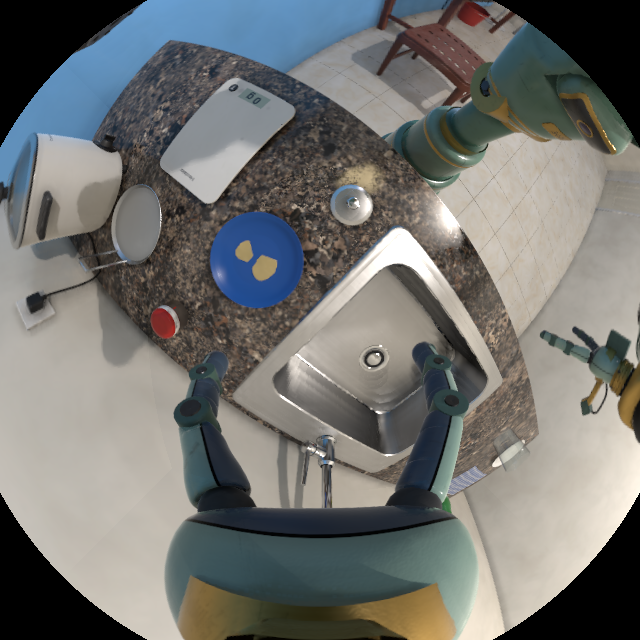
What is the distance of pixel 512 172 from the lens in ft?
2.955

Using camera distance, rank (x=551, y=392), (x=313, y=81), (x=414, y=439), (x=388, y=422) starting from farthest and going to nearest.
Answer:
(x=551, y=392), (x=313, y=81), (x=388, y=422), (x=414, y=439)

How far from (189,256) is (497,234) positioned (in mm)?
1747

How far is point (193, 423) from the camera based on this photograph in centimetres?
5.0

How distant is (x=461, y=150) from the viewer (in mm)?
302

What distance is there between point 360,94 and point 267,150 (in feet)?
4.123

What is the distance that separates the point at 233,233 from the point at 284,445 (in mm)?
501

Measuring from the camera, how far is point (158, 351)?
1.354 feet

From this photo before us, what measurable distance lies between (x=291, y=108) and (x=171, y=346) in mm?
527

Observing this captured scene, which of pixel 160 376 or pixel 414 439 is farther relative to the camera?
pixel 414 439

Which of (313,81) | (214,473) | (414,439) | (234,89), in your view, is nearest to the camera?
(214,473)

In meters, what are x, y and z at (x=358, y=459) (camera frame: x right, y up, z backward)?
(0.115, -0.417, -0.556)

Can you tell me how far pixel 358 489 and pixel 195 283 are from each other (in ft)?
2.320

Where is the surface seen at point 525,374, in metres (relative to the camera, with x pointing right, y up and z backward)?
(0.634, -0.168, -0.449)

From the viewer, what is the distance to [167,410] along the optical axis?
0.337 m

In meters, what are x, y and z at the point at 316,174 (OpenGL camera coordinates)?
(-0.006, 0.230, -0.293)

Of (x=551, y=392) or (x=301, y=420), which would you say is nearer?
(x=301, y=420)

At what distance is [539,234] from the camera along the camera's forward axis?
3.462 ft

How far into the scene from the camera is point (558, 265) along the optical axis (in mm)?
1129

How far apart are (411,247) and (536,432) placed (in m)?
1.205

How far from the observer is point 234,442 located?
0.403 metres

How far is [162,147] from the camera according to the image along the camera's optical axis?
0.829ft

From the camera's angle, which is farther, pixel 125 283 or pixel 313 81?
pixel 313 81
